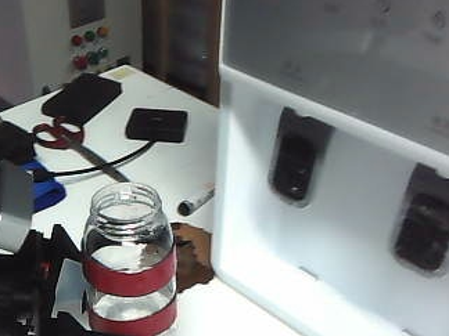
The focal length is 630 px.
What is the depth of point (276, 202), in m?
0.55
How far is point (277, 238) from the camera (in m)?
0.58
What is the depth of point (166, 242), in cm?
41.0
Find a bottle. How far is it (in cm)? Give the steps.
Position in the image: (129, 255)
Edge pixels: (128, 183), (128, 335)
Span in pixels = 335 − 183 = 152 px
Physical span ≈ 10.3 cm
Depth = focal length × physical span ÷ span in pixels = 630 × 10.3 ÷ 152 = 42.7 cm
